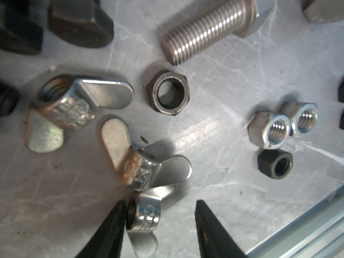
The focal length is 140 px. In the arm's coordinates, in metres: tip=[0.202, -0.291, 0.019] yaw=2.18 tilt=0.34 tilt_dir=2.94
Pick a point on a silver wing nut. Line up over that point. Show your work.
Silver wing nut: at (147, 217)
Going straight down, the gripper lands at: (160, 210)
Error right in the image: about -0.011 m
Error up in the image: about 0.004 m
Image right, in the arm's axes = (cos(yaw), sin(yaw)) = (cos(2.18), sin(2.18)) = (-0.572, 0.820)
Image up, in the arm's axes = (-sin(yaw), cos(yaw)) = (-0.820, -0.572)
Move = error right * image right + error up * image up = -0.011 * (-0.572, 0.820) + 0.004 * (-0.820, -0.572) = (0.003, -0.011) m
Goal = tip + move = (0.202, -0.291) + (0.003, -0.011) = (0.205, -0.302) m
Length of the move = sqrt(0.003^2 + (-0.011)^2) = 0.011 m
Lined up already (within 0.02 m)? 0.011 < 0.02, so yes
